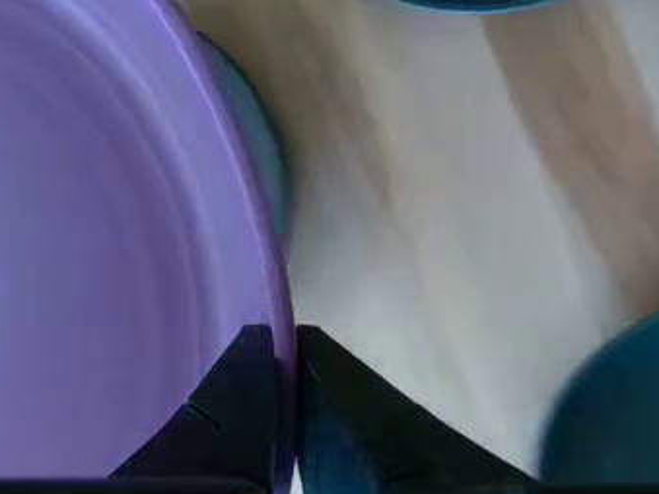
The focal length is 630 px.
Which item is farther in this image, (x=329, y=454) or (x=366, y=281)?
(x=366, y=281)

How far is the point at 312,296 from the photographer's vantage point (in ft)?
1.112

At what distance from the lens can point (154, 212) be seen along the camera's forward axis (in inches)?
4.72

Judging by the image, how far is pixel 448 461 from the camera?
0.064 m

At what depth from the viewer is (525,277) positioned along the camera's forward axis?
28.9 cm

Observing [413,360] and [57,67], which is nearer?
[57,67]

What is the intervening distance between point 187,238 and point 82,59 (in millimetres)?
40

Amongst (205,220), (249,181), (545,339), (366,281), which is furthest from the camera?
(366,281)

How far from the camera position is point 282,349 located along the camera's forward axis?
9.4 cm

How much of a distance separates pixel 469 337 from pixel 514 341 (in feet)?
0.064

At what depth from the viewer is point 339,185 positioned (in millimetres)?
315

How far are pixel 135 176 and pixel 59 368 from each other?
0.164 feet

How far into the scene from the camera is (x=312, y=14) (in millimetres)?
298

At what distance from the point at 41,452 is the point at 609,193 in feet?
0.747

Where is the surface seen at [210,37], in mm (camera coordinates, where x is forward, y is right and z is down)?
(323, -62, -109)

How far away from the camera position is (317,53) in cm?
30.2

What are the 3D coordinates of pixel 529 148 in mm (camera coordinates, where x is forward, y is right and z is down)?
(274, 81, -40)

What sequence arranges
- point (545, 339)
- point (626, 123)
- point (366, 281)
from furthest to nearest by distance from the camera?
point (366, 281)
point (545, 339)
point (626, 123)

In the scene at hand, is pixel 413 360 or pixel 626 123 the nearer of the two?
pixel 626 123

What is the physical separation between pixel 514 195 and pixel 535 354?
7.2cm

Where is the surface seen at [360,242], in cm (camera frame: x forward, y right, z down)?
(31.9, 1.4, -0.2)

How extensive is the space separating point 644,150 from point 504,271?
7.2 cm

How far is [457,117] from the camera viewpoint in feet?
0.927
